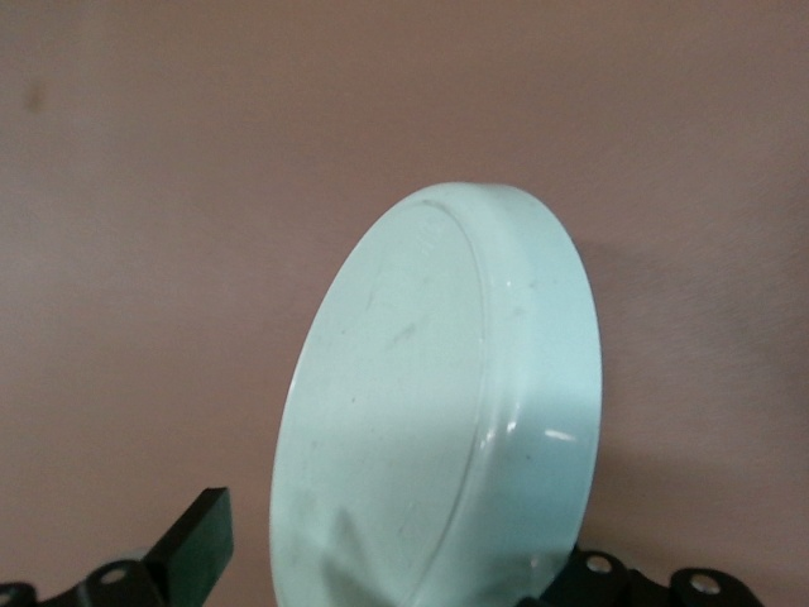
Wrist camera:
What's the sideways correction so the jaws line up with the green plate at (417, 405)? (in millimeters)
Right 13 millimeters
